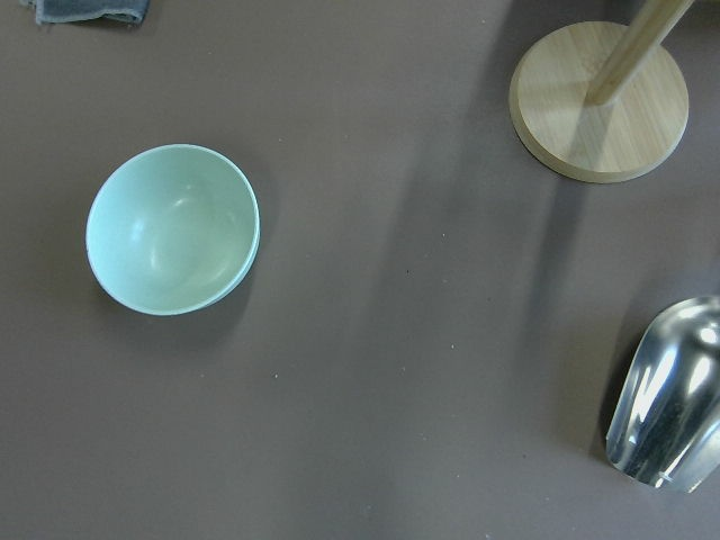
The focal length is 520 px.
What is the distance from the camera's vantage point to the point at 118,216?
42.5 centimetres

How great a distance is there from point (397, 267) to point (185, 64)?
278mm

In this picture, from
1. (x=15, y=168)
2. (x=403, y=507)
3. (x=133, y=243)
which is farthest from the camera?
(x=15, y=168)

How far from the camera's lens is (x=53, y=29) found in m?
0.50

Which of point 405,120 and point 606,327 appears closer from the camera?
point 606,327

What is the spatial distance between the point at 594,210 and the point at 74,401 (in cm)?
45.5

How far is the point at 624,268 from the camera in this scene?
0.42m

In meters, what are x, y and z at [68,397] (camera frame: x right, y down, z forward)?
(-0.240, 0.106, 0.424)

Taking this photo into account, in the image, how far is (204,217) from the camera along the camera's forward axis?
0.45m

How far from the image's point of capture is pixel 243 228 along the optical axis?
441mm

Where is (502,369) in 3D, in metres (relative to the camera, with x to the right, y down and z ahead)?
(0.111, 0.080, 0.409)

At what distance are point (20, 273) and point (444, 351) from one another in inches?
14.57

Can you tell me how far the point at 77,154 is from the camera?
0.47 metres

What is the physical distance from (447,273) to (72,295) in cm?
31.9

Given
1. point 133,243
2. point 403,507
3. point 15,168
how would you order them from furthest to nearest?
point 15,168 → point 133,243 → point 403,507

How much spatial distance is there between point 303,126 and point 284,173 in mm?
47

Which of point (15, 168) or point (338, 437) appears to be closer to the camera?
point (338, 437)

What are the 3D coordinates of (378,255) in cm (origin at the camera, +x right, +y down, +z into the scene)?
(1.4, -1.0, 43.5)

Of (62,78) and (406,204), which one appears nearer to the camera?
(406,204)

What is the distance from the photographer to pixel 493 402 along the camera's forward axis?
0.40 meters

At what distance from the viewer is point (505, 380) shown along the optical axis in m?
0.41

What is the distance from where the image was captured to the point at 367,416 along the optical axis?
1.335 ft

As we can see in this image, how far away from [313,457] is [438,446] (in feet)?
0.32
